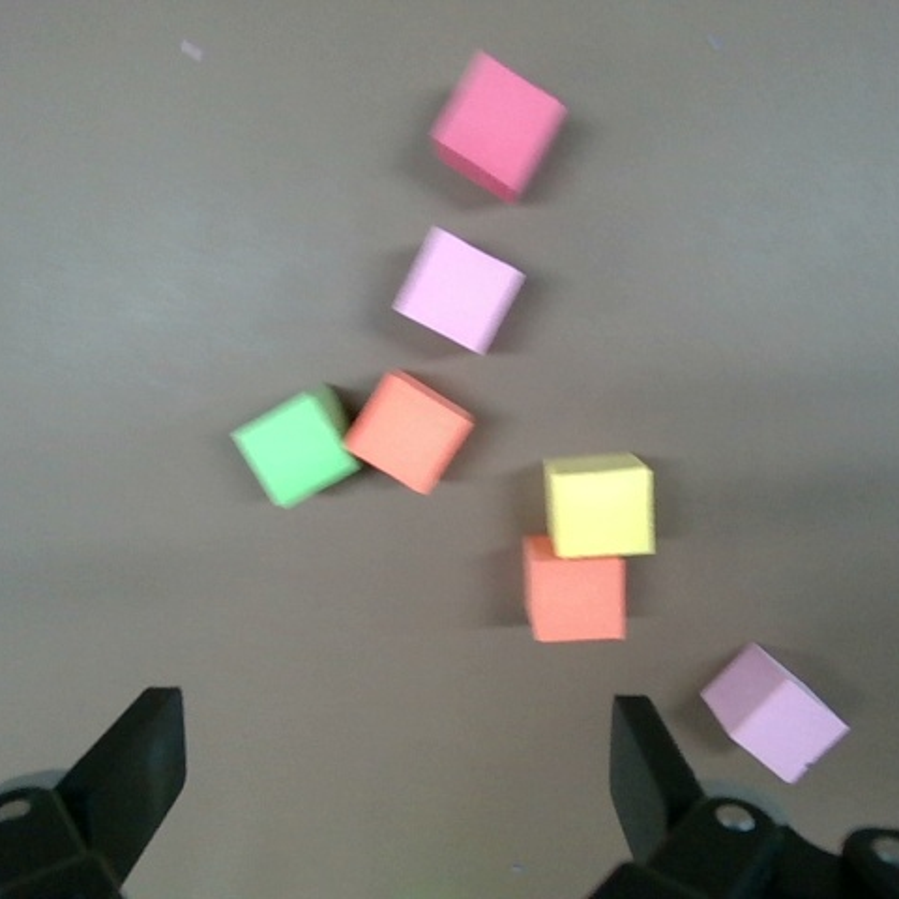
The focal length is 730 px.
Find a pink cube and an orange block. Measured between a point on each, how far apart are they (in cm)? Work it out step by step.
Pink cube: pixel (499, 122), depth: about 45.0 cm
Orange block: pixel (411, 429), depth: about 48.7 cm
Difference in the image plane: about 19.8 cm
Depth difference = 48.7 - 45.0 = 3.7 cm
Total distance = sqrt(difference in the image plane^2 + depth difference^2) = sqrt(19.8^2 + 3.7^2) = 20.1 cm
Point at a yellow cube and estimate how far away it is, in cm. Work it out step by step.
Pixel: (598, 495)
Edge pixels: (547, 507), (652, 503)
Size in pixels = sqrt((652 - 547)^2 + (507 - 503)^2) = 105 px
True size: about 7.0 cm
Depth = focal length * true size / size in pixels = 730 * 7.0 / 105 = 48.7 cm
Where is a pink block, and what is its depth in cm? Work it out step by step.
Pixel: (772, 716)
Edge pixels: (741, 744), (802, 683)
Size in pixels = sqrt((802 - 741)^2 + (744 - 683)^2) = 86 px
True size: about 6.1 cm
Depth = focal length * true size / size in pixels = 730 * 6.1 / 86 = 51.8 cm
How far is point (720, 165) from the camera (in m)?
0.507
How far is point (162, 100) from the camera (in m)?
0.509
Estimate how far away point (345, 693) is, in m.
0.587
